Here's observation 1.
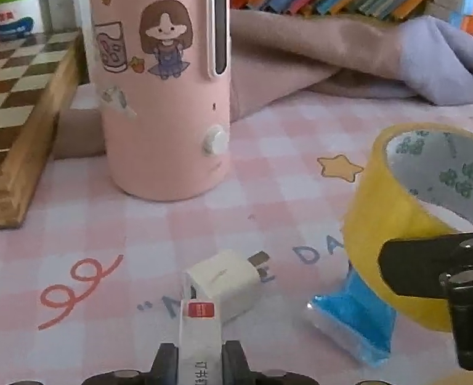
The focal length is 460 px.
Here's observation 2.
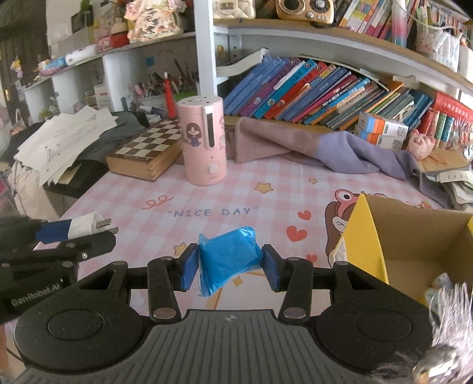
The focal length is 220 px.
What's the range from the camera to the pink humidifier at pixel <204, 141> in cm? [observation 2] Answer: 38.1
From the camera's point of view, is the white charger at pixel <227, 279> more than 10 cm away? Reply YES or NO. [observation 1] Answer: YES
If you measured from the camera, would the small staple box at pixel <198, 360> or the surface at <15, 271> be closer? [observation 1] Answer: small staple box at pixel <198, 360>
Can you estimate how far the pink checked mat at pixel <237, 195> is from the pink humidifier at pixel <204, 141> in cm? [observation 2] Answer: 11.6
